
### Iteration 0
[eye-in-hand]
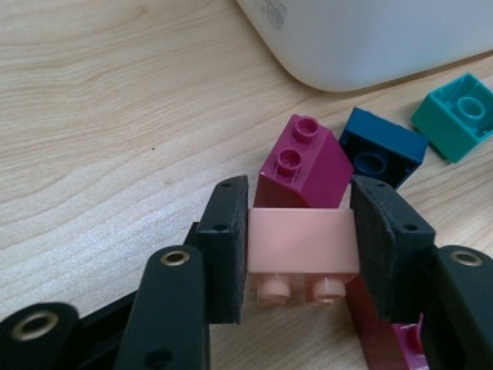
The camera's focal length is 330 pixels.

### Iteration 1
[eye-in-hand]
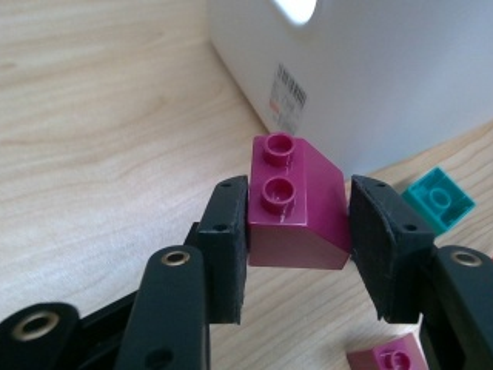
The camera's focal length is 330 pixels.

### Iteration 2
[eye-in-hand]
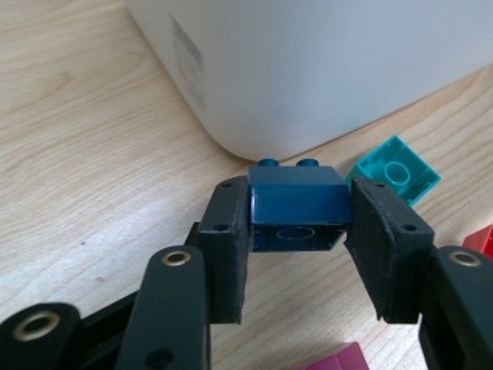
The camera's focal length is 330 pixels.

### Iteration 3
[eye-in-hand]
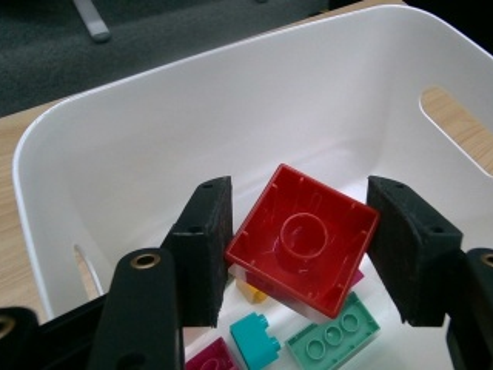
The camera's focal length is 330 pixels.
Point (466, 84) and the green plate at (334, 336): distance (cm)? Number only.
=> 19.5
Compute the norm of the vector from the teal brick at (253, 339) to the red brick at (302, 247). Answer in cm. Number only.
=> 13.9
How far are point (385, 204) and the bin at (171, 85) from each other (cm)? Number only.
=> 13.5
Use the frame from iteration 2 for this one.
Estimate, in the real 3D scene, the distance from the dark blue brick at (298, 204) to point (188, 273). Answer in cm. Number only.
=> 4.3
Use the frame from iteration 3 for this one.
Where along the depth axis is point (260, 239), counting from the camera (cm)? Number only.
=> 9.9
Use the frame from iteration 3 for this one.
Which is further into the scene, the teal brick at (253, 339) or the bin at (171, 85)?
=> teal brick
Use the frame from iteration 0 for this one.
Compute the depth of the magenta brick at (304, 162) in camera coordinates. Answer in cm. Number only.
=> 11.7
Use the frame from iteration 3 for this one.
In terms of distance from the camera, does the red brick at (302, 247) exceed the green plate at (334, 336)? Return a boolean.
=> false
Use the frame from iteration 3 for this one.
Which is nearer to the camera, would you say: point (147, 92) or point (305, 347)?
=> point (147, 92)
